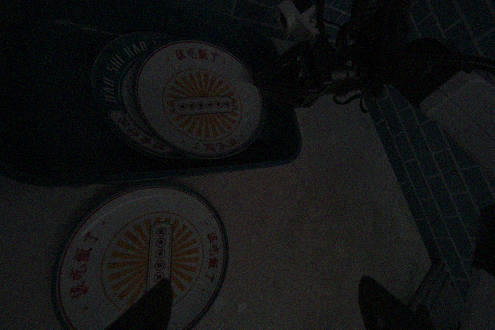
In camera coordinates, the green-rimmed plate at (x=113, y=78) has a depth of 24 cm.
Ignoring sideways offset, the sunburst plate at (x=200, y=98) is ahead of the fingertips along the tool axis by 25 cm.
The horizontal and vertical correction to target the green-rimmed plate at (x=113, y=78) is 19 cm left and 8 cm up.
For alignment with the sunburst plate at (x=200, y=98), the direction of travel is left.
